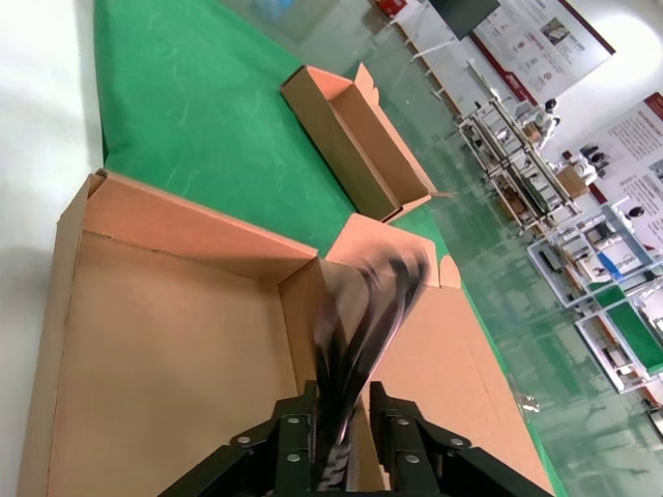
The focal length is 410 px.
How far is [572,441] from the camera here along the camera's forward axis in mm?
2565

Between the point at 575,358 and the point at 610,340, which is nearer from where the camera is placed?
the point at 575,358

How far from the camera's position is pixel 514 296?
3.405 m

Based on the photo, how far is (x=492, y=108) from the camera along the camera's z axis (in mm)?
5688

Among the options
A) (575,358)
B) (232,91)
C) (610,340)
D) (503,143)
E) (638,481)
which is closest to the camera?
(232,91)

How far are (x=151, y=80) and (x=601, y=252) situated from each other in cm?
530.8

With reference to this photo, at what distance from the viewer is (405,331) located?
1.152 ft

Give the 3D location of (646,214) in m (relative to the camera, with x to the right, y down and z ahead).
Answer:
(3.702, -0.416, 4.737)

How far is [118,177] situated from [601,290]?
4924mm

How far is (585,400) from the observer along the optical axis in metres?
3.243

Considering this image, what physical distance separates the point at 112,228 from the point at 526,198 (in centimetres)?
550.7

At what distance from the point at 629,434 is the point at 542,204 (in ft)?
8.525

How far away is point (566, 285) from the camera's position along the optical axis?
15.475 ft

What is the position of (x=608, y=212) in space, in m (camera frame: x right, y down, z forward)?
(3.121, -0.423, 4.558)

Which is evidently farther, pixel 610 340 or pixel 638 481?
pixel 610 340

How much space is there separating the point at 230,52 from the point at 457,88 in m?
6.418

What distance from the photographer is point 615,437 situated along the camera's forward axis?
3.264 meters

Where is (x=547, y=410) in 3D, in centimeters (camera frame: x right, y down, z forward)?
(136.3, 102.3, 256.1)

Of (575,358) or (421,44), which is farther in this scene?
(421,44)

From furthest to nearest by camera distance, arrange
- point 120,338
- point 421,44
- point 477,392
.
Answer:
point 421,44, point 477,392, point 120,338

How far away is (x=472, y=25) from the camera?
5812 mm

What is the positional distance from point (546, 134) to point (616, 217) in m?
1.418

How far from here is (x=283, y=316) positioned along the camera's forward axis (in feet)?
1.113
